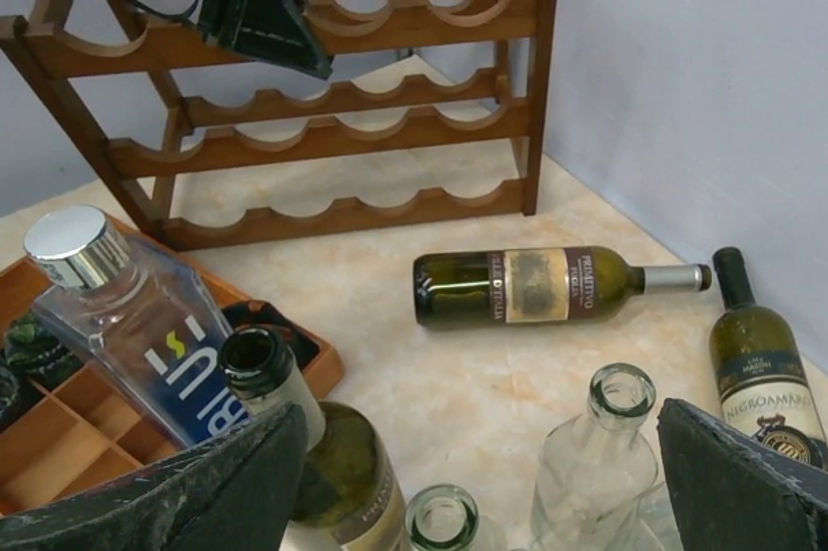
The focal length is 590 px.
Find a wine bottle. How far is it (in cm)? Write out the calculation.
Location: (528, 286)
Opposite edges: (413, 292), (711, 276)
Span in the image = √((711 - 413)² + (292 - 276)²) = 298 px
Physical span ≈ 29.3 cm
Depth = focal length · physical span / span in the image = 590 · 29.3 / 298 = 58.0 cm
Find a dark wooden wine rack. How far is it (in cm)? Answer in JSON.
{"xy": [52, 58], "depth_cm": 45.7}
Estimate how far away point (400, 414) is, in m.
0.55
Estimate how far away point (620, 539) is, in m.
0.33
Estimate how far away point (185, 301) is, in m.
0.30
